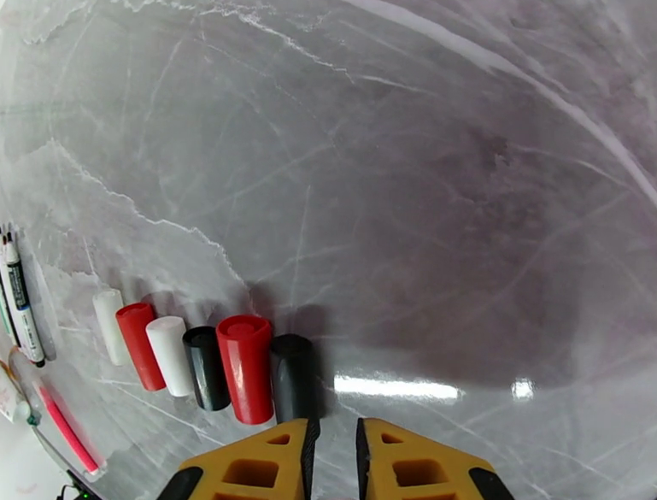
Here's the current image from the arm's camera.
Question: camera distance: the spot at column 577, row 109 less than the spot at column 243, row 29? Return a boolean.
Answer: True

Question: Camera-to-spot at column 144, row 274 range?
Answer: The depth is 5.5 in.

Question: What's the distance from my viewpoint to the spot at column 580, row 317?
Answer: Roughly 3.1 in from the viewpoint.

